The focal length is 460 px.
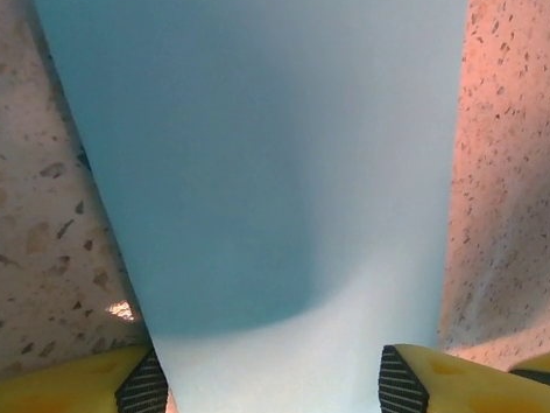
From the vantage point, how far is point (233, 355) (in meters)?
0.105

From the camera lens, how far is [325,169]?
0.103 metres

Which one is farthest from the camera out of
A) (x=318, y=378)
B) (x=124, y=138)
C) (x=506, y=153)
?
(x=506, y=153)

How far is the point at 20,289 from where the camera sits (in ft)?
0.236

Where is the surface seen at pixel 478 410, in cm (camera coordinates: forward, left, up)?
(6.7, -3.0, -3.0)

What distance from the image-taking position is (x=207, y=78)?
7.8 centimetres

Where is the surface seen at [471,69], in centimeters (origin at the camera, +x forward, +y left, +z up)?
(12.6, -5.5, 3.8)

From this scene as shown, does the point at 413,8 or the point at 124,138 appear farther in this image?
the point at 413,8

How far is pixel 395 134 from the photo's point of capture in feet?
0.375

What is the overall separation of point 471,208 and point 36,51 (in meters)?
0.135

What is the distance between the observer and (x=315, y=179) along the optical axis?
4.01 inches

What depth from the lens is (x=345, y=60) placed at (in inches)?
3.78

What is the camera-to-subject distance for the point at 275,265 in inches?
4.06

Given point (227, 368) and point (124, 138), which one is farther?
point (227, 368)

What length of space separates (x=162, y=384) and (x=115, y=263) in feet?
0.098

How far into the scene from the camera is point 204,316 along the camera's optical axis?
96 millimetres

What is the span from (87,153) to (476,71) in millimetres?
107

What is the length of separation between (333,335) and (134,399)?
64 millimetres

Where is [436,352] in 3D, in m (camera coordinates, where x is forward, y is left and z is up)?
(0.084, -0.030, -0.027)

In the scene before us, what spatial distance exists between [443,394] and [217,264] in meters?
0.047

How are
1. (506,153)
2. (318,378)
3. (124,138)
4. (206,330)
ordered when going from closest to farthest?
(124,138) → (206,330) → (318,378) → (506,153)

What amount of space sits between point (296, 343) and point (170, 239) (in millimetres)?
50

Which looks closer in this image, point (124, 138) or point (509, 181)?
point (124, 138)
